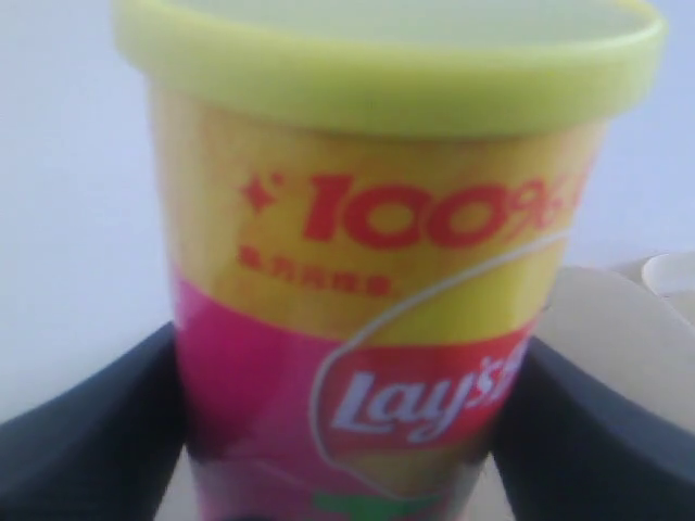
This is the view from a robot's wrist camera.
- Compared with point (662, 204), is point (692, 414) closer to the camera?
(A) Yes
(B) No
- (A)
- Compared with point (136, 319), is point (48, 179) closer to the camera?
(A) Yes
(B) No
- (A)
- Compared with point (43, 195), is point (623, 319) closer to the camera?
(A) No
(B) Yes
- (A)
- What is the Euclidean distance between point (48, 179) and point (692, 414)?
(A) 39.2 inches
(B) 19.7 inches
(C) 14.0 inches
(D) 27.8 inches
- (B)
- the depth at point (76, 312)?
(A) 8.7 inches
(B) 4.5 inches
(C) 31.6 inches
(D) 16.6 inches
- (D)
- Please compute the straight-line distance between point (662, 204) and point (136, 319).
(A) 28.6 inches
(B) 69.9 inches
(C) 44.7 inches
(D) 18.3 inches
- (D)
